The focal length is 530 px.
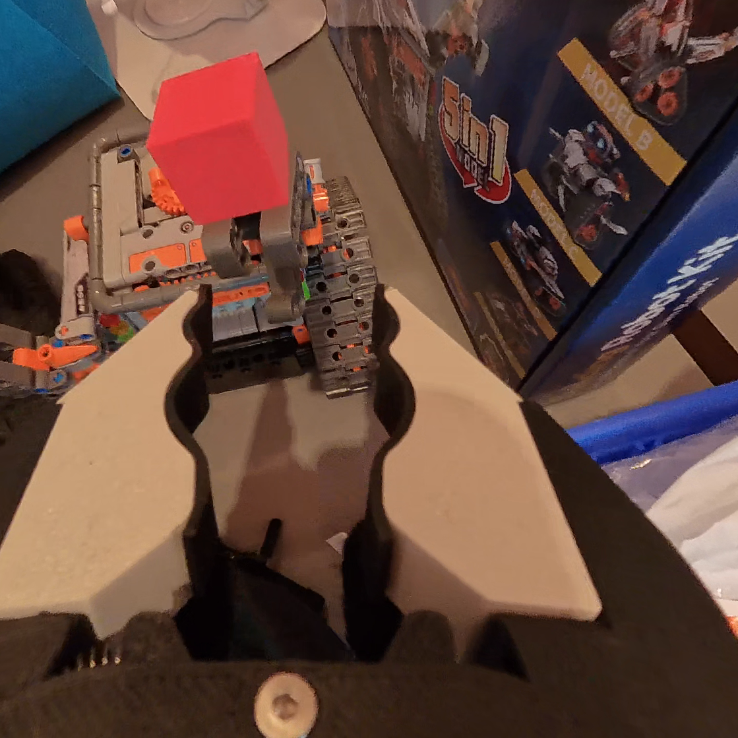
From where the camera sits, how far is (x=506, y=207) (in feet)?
0.68

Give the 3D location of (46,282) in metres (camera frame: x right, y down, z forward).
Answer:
(-0.226, -0.061, 0.336)

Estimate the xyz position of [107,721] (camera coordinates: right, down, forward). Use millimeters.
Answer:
(-24, 32, 47)

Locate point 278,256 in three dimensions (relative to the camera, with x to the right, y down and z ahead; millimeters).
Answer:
(-27, -32, 144)

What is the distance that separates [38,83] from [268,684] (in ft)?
1.33

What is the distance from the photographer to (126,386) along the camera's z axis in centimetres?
9.0

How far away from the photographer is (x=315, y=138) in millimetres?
364

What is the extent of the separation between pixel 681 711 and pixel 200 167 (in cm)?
11.6

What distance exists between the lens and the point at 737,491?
0.617ft

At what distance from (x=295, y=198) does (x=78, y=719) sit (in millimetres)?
127

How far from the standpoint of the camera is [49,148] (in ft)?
1.24

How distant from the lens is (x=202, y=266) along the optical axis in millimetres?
187

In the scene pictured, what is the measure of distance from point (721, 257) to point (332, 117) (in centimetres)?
28.3

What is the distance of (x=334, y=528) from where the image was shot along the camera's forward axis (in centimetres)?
27.9

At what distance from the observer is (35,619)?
0.06 m

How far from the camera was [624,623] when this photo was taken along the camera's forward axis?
0.07 m
